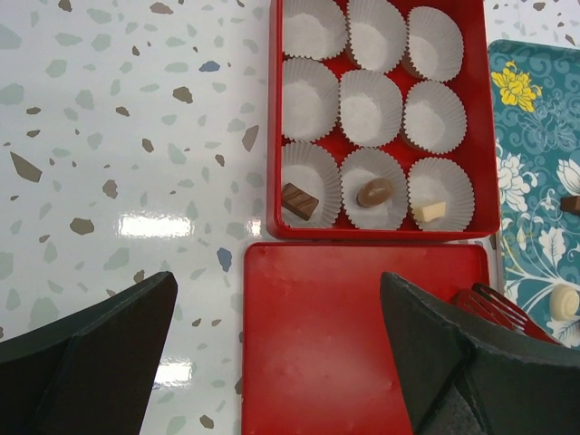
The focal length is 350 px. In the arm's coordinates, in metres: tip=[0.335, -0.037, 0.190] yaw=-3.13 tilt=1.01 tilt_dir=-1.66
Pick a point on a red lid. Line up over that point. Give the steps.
Red lid: pixel (321, 373)
Spot straight below the gripper: (250, 278)
Error right in the image ≈ 0.066 m
Error up in the image ≈ -0.087 m
Image right, in the arm's axes = (cos(yaw), sin(yaw)) = (cos(-3.13), sin(-3.13)) = (-1.000, -0.012)
Image up, in the arm's axes = (-sin(yaw), cos(yaw)) = (0.012, -1.000)
Move = error right × image right + error up × image up = 0.066 × (-1.000, -0.012) + (-0.087) × (0.012, -1.000) = (-0.067, 0.086) m
Goal = tip + move = (0.335, -0.037) + (-0.067, 0.086) = (0.268, 0.049) m
Length of the move = √((-0.067)² + 0.086²) = 0.109 m
Already lined up (within 0.02 m)? 0.109 ≥ 0.02, so no
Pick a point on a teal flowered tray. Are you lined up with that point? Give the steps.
Teal flowered tray: pixel (535, 77)
Spot straight below the gripper: (250, 278)
Error right in the image ≈ 0.325 m
Error up in the image ≈ 0.233 m
Image right, in the arm's axes = (cos(yaw), sin(yaw)) = (cos(-3.13), sin(-3.13)) = (-1.000, -0.012)
Image up, in the arm's axes = (-sin(yaw), cos(yaw)) = (0.012, -1.000)
Move = error right × image right + error up × image up = 0.325 × (-1.000, -0.012) + 0.233 × (0.012, -1.000) = (-0.322, -0.237) m
Goal = tip + move = (0.335, -0.037) + (-0.322, -0.237) = (0.013, -0.274) m
Length of the move = √((-0.322)² + (-0.237)²) = 0.400 m
Lined up (within 0.02 m)? 0.400 ≥ 0.02, so no
